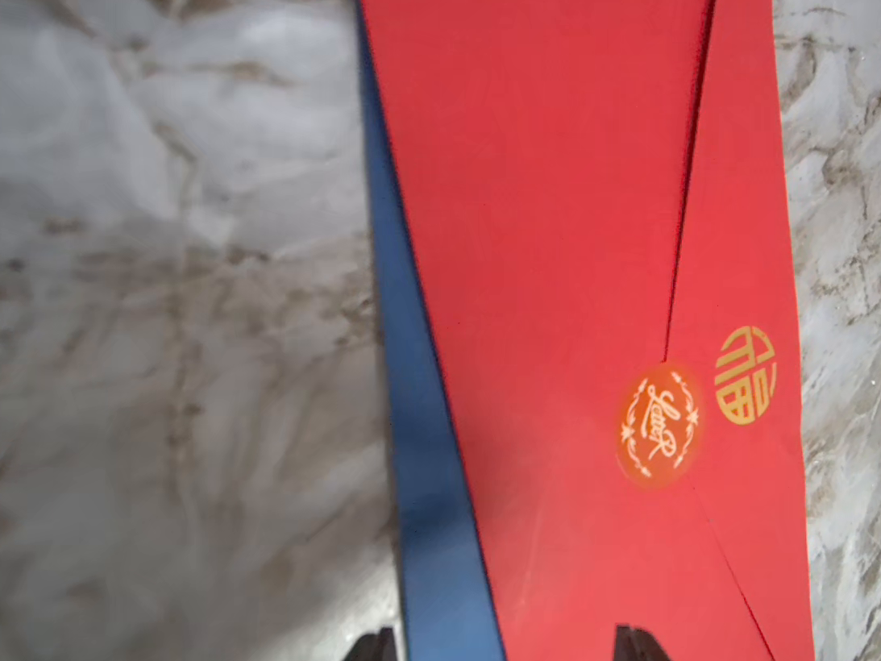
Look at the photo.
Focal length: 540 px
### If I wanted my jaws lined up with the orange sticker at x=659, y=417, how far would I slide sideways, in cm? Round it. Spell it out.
right by four centimetres

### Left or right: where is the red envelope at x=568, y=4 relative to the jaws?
right

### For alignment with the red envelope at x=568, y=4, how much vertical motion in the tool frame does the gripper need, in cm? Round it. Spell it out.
up by ten centimetres

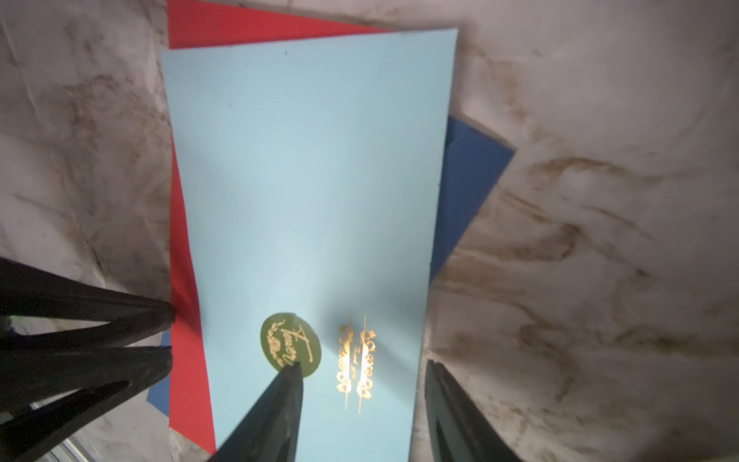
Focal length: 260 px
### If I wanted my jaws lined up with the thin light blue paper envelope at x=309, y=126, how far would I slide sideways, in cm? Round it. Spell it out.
left by two centimetres

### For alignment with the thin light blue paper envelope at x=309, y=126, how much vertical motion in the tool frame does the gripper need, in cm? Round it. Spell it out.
up by eight centimetres

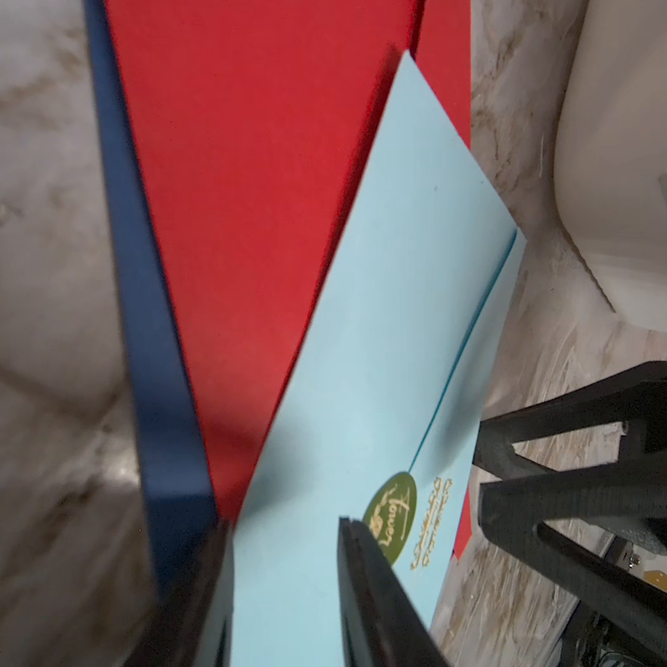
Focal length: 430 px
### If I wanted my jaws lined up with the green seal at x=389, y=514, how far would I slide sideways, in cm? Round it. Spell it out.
right by three centimetres

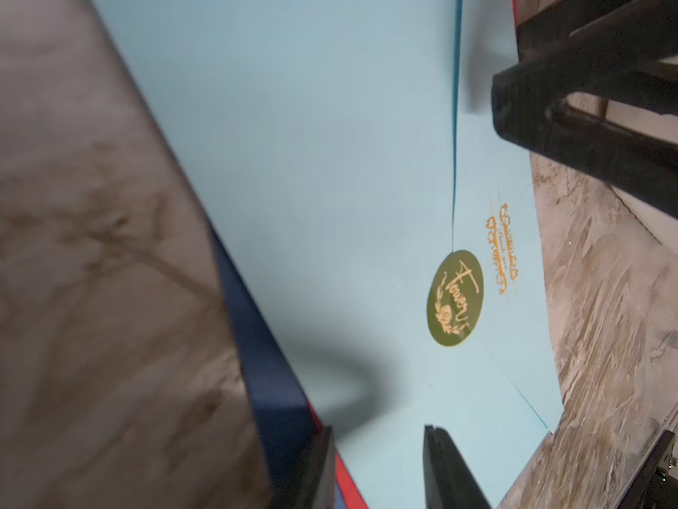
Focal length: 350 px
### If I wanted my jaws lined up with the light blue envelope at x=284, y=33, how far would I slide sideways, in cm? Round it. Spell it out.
left by two centimetres

